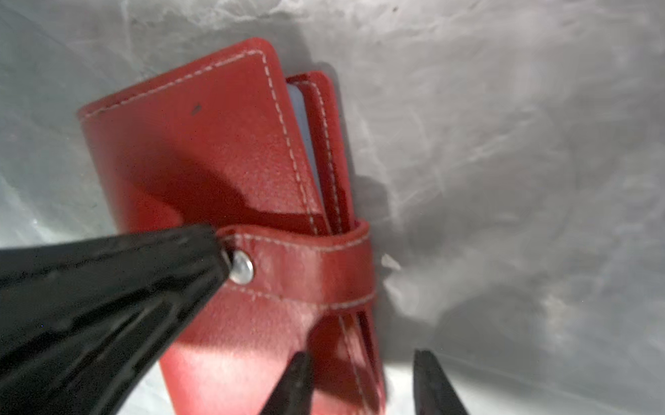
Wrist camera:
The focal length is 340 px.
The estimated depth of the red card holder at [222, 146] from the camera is 9.2 cm.
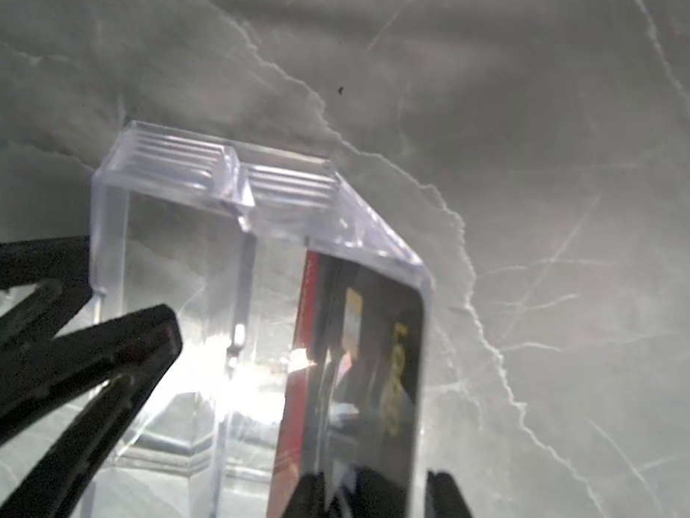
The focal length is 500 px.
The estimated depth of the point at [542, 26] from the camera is 12.6 cm.
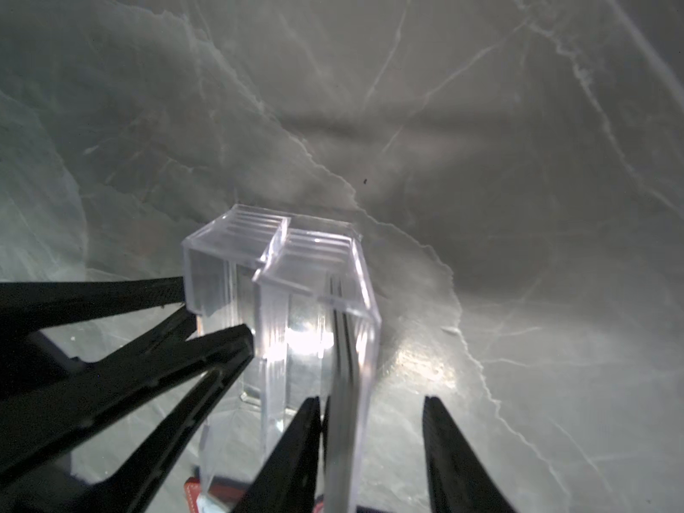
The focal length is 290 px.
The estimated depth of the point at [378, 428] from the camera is 14.9 cm.
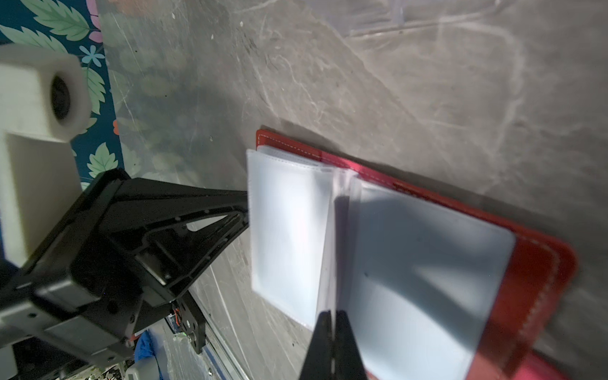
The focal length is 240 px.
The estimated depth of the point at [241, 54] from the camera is 16.2 cm.
